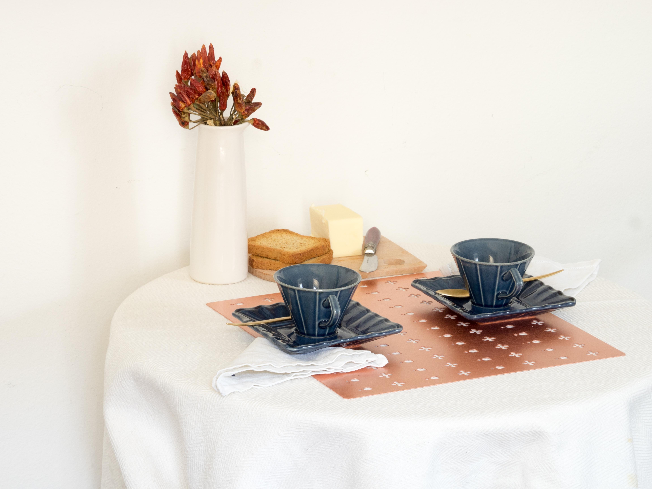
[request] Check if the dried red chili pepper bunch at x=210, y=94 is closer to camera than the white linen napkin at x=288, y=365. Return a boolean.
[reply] false
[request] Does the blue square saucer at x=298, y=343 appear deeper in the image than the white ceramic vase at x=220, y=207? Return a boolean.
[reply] false
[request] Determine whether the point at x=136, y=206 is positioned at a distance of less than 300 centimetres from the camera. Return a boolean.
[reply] true
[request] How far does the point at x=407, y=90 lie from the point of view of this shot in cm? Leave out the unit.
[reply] 133.6
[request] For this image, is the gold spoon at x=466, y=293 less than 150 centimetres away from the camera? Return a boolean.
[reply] true
